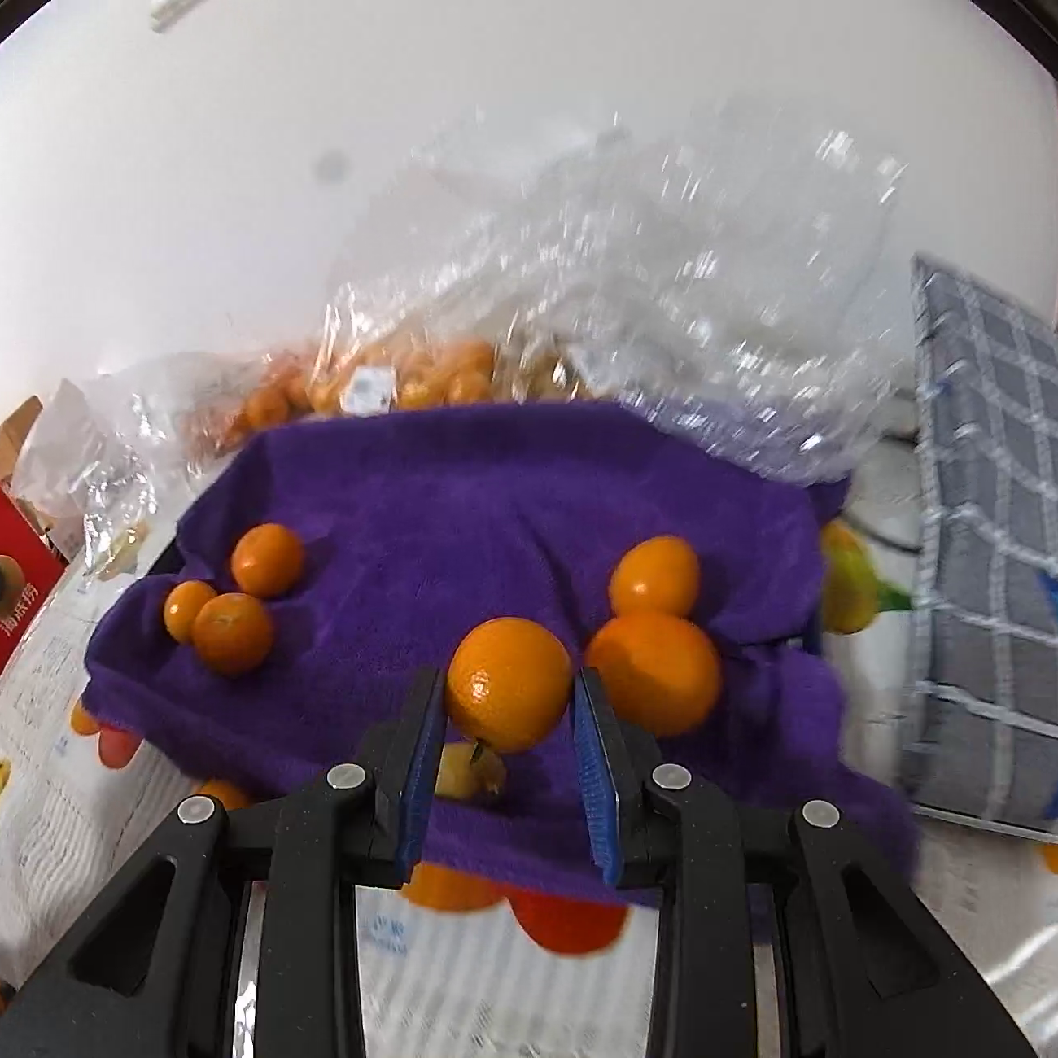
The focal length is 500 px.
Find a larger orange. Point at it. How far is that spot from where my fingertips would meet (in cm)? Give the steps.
Where the fingertips would meet: at (512, 693), depth ≈ 12.9 cm
Larger orange: at (509, 670), depth ≈ 11.2 cm
Ahead = object depth − fingertip depth = 11.2 − 12.9 = -1.7 cm
Right of the fingertips ≈ -0.1 cm
Down from the fingertips ≈ -1.0 cm
Distance = √(ahead² + right² + down²) = √((-1.7)² + (-0.1)² + (-1.0)²) = 2.0 cm
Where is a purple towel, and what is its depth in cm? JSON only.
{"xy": [433, 523], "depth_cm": 26.2}
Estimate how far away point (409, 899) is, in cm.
13.9
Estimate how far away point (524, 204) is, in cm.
29.5
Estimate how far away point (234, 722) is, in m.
0.195
